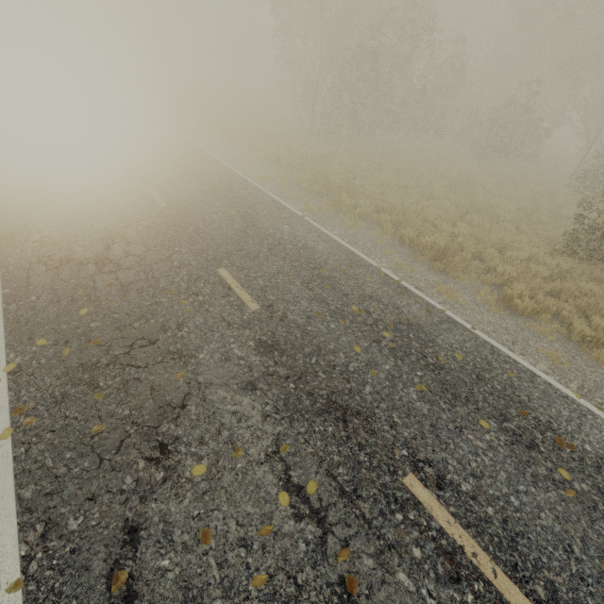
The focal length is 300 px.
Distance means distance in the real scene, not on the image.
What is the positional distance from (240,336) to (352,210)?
718 cm

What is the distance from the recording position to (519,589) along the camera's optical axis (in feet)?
9.66

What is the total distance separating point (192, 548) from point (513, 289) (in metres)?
8.11

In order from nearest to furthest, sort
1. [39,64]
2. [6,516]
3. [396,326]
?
[6,516], [396,326], [39,64]

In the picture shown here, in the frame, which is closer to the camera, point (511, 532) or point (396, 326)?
point (511, 532)

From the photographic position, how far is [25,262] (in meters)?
5.93

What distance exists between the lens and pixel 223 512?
3.14 m

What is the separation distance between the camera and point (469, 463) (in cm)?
386

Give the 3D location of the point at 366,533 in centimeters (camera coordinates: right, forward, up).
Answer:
(67, 314, -241)

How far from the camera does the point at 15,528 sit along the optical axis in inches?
114

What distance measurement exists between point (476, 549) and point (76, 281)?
23.5 feet

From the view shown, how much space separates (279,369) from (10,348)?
394 centimetres

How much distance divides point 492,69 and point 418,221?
2548 cm

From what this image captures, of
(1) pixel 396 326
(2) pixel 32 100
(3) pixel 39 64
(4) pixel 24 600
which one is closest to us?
(4) pixel 24 600

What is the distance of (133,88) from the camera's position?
25.0 metres

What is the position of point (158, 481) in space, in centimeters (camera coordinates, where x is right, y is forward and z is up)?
(-157, 330, -196)

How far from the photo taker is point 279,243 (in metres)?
7.70

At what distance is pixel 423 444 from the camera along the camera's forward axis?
3.97 metres

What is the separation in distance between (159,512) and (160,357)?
2075mm

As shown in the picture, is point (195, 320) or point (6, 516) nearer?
point (6, 516)

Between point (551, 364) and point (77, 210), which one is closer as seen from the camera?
point (551, 364)

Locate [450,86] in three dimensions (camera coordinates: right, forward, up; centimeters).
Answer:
(1007, 2047, 1462)
